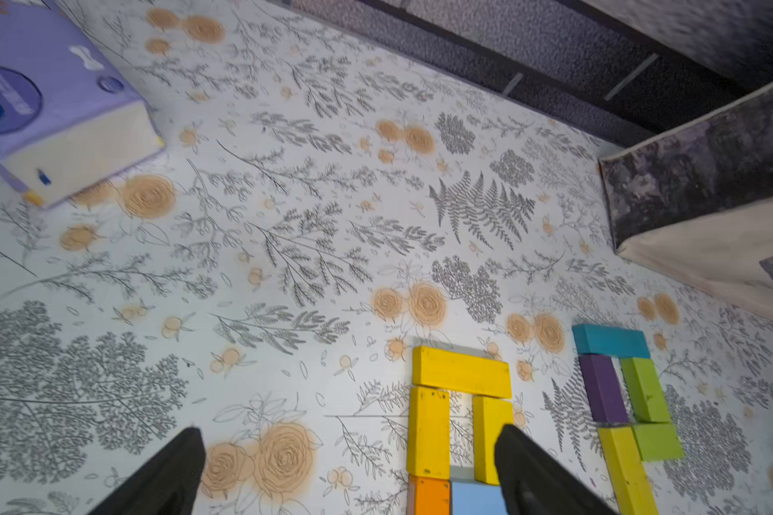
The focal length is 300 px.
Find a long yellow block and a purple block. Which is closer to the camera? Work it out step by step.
Long yellow block: pixel (636, 500), depth ≈ 27.1 cm
Purple block: pixel (597, 366), depth ≈ 31.1 cm
Compare the depths: 27.1 < 31.1
Answer: long yellow block
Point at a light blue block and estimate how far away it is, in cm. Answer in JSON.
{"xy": [480, 513], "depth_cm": 22.8}
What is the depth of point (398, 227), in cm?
31.6
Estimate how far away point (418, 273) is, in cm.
30.4
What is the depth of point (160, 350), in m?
0.22
